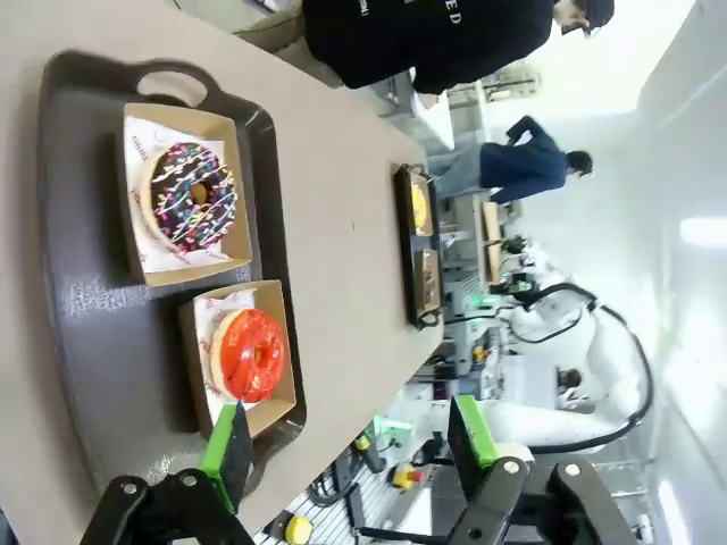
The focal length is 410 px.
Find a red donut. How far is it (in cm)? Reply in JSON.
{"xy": [248, 349], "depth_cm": 37.6}
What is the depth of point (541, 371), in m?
2.919
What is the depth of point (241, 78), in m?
0.458
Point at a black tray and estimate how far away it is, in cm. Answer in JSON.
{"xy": [119, 357], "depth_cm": 29.0}
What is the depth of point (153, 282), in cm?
30.0
